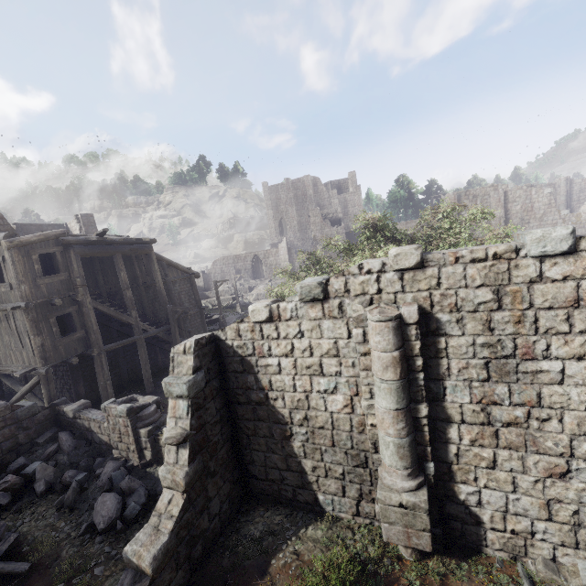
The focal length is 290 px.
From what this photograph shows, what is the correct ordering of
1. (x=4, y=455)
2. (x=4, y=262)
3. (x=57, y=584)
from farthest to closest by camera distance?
(x=4, y=262)
(x=4, y=455)
(x=57, y=584)

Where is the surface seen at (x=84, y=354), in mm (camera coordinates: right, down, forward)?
(-10242, 3039, 14406)

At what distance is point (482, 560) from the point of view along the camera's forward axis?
6.25 metres

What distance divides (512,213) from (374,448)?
4210cm

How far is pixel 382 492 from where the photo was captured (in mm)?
6203

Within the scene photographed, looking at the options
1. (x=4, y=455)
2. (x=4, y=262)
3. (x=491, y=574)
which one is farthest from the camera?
(x=4, y=262)

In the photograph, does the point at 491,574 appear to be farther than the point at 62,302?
No

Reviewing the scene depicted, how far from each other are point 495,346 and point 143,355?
55.2ft

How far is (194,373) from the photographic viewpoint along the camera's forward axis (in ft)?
24.2

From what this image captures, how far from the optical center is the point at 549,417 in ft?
17.9

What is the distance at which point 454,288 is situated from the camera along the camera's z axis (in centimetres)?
569

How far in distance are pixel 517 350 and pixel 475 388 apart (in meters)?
1.08

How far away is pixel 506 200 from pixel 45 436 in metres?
48.0

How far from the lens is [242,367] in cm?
805

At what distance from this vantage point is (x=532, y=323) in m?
5.30

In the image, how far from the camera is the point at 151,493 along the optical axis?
9.46 meters

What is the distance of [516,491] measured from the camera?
5.90m

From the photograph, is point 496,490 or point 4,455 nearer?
point 496,490

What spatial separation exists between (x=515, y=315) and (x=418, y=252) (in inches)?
81.1

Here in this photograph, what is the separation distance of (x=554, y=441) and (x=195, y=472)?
7.57 metres

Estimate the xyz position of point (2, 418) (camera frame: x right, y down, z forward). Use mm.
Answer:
(-10813, 4683, 10898)

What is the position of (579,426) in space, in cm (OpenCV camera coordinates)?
(517, 241, 529)

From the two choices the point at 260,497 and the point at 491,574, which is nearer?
the point at 491,574
